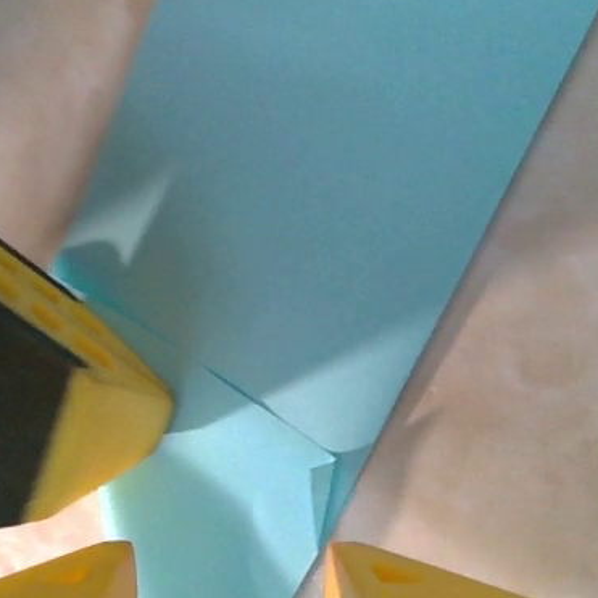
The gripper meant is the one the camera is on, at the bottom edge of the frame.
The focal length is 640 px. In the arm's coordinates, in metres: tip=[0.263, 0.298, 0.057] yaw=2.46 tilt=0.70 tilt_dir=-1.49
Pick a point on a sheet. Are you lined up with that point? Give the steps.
Sheet: pixel (340, 150)
Going straight down, the gripper lands at: (340, 506)
Gap right in the image ~ 0.002 m
Gap up in the image ~ 0.076 m
Image right, in the arm's axes = (cos(yaw), sin(yaw)) = (cos(2.46), sin(2.46)) = (-0.777, 0.630)
Image up, in the arm's axes = (-sin(yaw), cos(yaw)) = (-0.630, -0.777)
Move = gap right * image right + gap up * image up = 0.002 * (-0.777, 0.630) + 0.076 * (-0.630, -0.777) = (-0.049, -0.058) m
Goal = tip + move = (0.263, 0.298) + (-0.049, -0.058) = (0.214, 0.240) m
Distance to move = sqrt((-0.049)**2 + (-0.058)**2) = 0.076 m
Lined up (within 0.02 m)? 0.076 >= 0.02, so no
